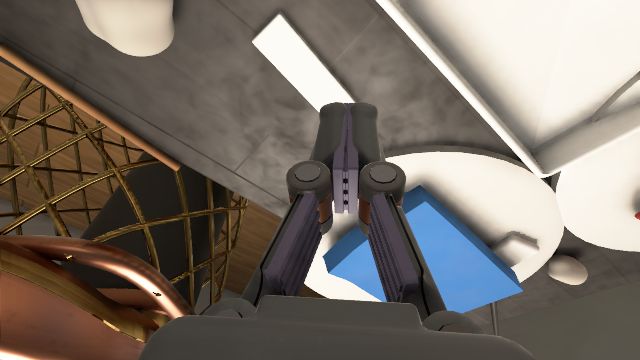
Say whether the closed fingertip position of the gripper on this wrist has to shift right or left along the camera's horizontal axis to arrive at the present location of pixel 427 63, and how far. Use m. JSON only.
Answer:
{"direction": "right", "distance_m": 0.097}

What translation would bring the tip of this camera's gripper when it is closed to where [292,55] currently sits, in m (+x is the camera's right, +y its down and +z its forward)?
(-0.039, -0.108, 0.174)

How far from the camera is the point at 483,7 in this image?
27.4cm

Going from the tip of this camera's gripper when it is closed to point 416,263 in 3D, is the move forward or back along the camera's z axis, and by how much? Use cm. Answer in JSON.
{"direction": "back", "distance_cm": 5.8}

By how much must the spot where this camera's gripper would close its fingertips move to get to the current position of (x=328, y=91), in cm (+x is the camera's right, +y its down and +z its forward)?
(-0.3, -7.9, 19.9)

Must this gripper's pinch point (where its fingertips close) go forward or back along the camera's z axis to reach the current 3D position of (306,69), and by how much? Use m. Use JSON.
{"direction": "forward", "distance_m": 0.183}

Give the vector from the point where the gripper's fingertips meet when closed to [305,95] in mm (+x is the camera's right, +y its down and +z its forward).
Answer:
(-28, -76, 203)

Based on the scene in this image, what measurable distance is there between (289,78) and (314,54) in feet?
0.120

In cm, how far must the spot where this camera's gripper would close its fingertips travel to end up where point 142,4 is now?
21.1

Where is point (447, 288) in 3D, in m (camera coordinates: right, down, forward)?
(0.199, 0.170, 0.487)

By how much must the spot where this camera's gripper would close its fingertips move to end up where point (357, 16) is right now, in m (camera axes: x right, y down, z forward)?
(0.023, -0.136, 0.154)

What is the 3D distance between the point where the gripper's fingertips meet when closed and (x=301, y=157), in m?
0.276

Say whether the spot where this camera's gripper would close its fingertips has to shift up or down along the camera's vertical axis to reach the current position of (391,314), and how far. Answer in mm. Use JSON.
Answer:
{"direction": "down", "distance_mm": 42}

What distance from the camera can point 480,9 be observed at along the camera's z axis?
275mm

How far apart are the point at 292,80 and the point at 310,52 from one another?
0.035 meters

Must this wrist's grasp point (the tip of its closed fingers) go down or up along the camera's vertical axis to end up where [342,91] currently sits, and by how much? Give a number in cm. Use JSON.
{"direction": "up", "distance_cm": 7.9}

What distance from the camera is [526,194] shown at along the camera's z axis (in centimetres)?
40.9

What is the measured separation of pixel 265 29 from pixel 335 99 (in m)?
0.098

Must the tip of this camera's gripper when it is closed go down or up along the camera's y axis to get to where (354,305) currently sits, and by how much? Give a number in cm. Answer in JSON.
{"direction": "down", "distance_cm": 4.1}

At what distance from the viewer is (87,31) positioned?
312 millimetres
